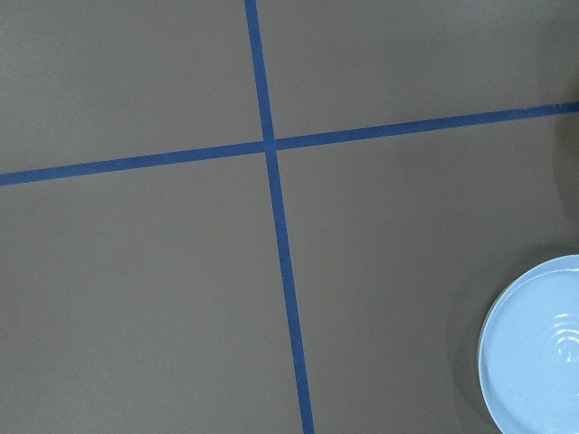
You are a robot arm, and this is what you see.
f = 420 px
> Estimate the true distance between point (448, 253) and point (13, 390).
0.402 metres
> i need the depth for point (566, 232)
0.382 metres
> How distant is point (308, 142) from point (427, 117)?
0.110 metres
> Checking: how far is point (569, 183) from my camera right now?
0.383 metres
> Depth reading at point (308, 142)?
0.375 metres
